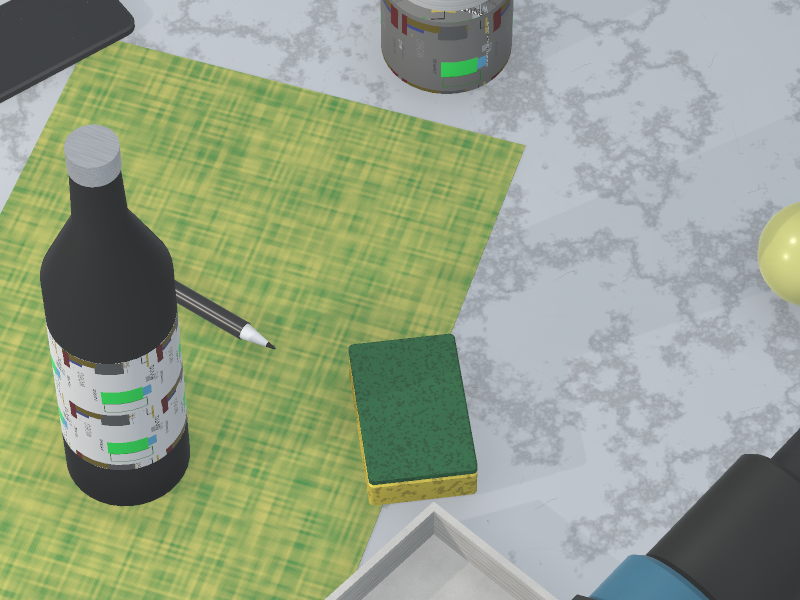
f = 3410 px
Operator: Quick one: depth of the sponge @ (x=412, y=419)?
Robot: 6.8ft
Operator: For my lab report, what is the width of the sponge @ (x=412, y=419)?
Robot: 0.2ft
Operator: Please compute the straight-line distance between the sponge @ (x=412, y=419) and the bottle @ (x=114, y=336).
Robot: 0.7ft
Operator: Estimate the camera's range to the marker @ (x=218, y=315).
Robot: 7.0ft
